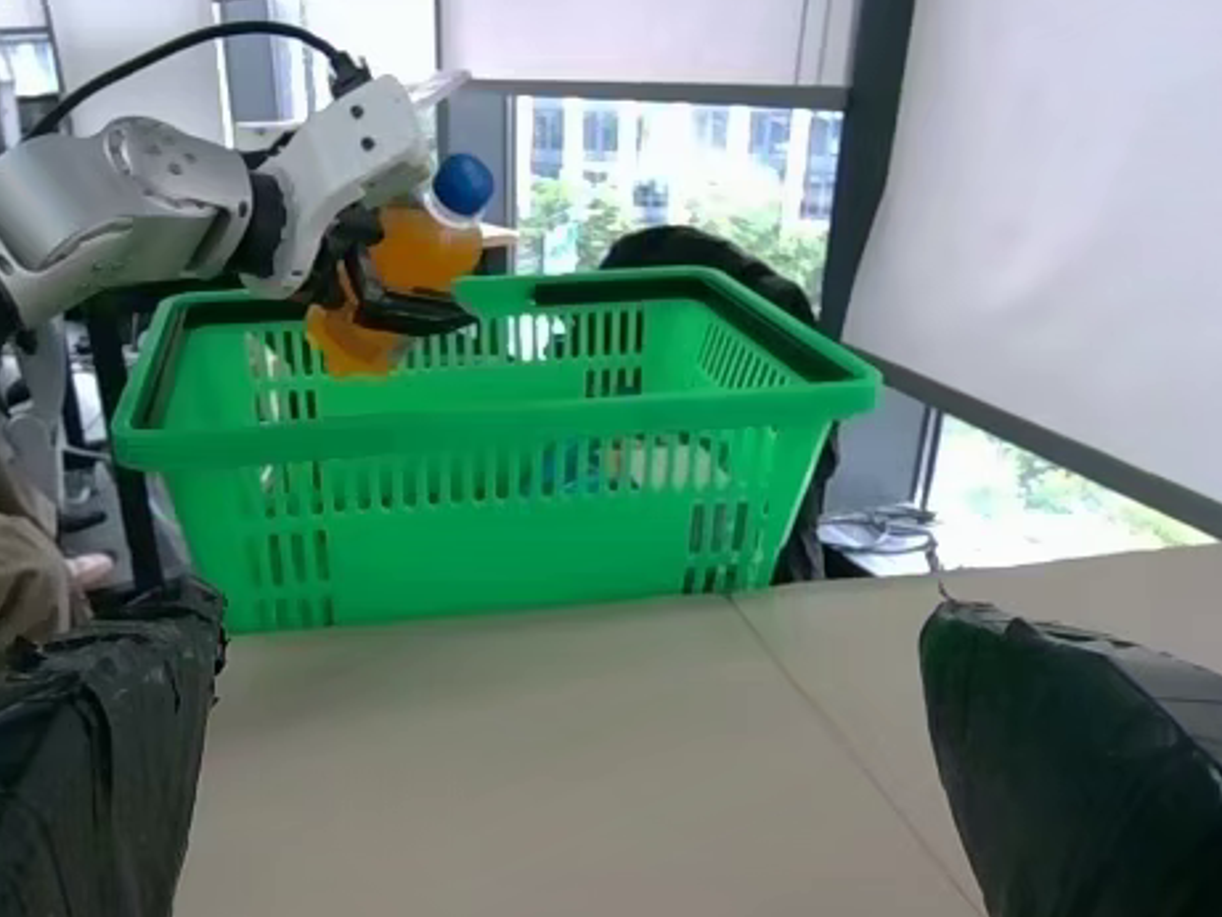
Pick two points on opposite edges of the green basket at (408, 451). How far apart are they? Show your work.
True size ≈ 34.2 cm
Opposite edges: (137, 467), (828, 428)
Size in pixels = √((828 − 137)² + (467 − 428)²) = 692 px
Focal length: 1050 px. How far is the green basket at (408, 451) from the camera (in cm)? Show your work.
Depth = focal length × true size ÷ size in pixels = 1050 × 34.2 ÷ 692 = 51.9 cm
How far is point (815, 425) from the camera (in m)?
0.533
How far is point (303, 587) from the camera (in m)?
0.545
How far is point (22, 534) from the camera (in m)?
1.063
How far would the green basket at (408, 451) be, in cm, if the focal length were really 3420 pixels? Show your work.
Depth = focal length × true size ÷ size in pixels = 3420 × 34.2 ÷ 692 = 169.0 cm
